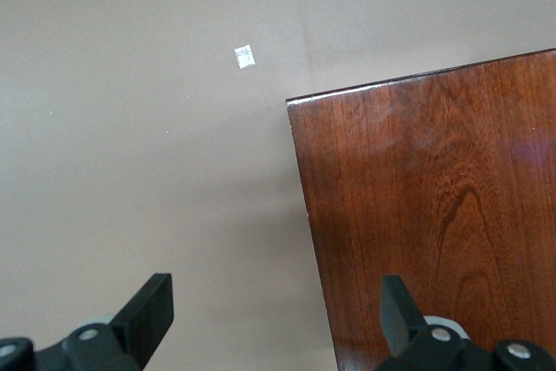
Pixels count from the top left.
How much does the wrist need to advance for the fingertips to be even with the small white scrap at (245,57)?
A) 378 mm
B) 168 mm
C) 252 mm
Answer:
A)
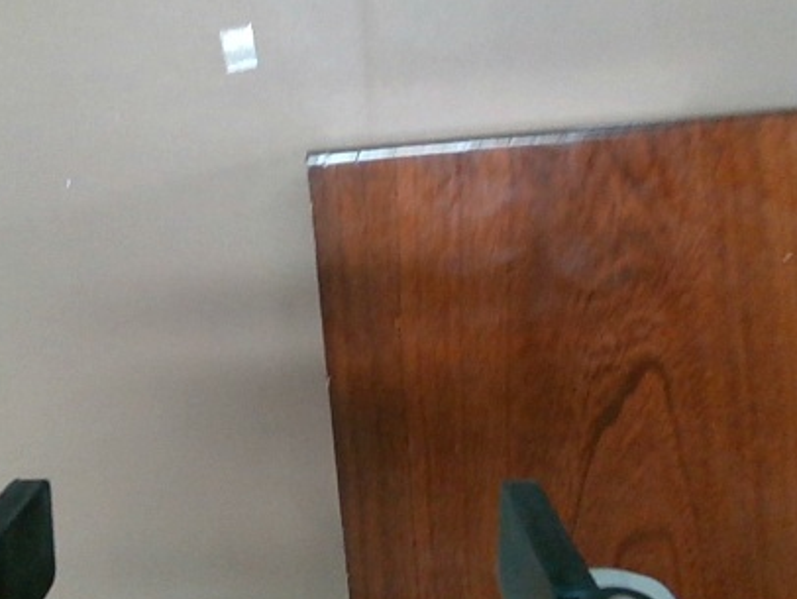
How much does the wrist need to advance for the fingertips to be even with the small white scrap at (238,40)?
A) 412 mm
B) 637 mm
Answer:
A)
